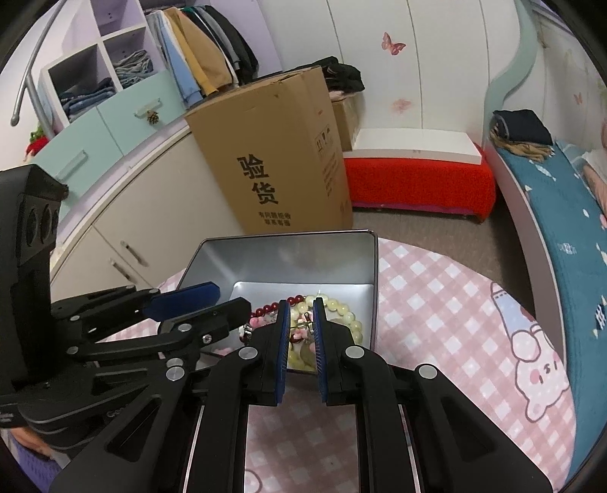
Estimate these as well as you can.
the spot at pixel (130, 302) distance to camera	12.0 centimeters.
the spot at pixel (222, 170) distance to camera	85.6 centimeters.
the spot at pixel (378, 137) distance to camera	107.1 centimeters.
